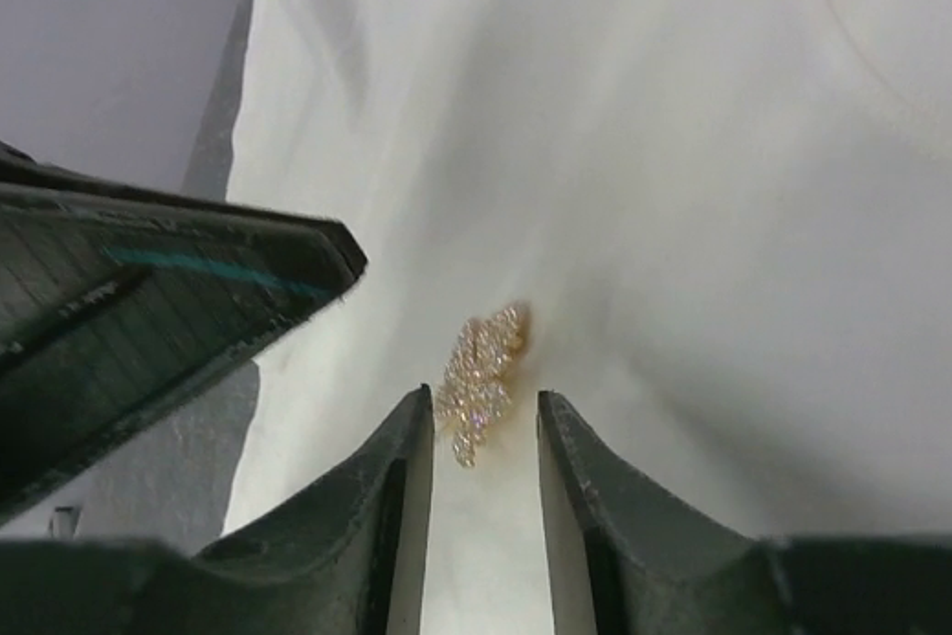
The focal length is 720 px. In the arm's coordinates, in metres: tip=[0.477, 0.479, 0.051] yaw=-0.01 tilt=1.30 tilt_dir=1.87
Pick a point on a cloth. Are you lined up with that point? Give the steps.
Cloth: at (745, 118)
Going straight down, the gripper lands at: (571, 419)
Gap right in the image ≈ 0.052 m
Gap up in the image ≈ 0.054 m
Image right, in the arm's axes = (cos(yaw), sin(yaw)) = (cos(-0.01), sin(-0.01)) = (1.000, -0.010)
Image up, in the arm's axes = (-sin(yaw), cos(yaw)) = (0.010, 1.000)
Move = gap right × image right + gap up × image up = 0.052 × (1.000, -0.010) + 0.054 × (0.010, 1.000) = (0.053, 0.053) m
Target = tip + move = (0.477, 0.479) + (0.053, 0.053) = (0.530, 0.532) m
Length of the move = √(0.053² + 0.053²) = 0.075 m
Lined up (within 0.02 m)? 0.075 ≥ 0.02, so no
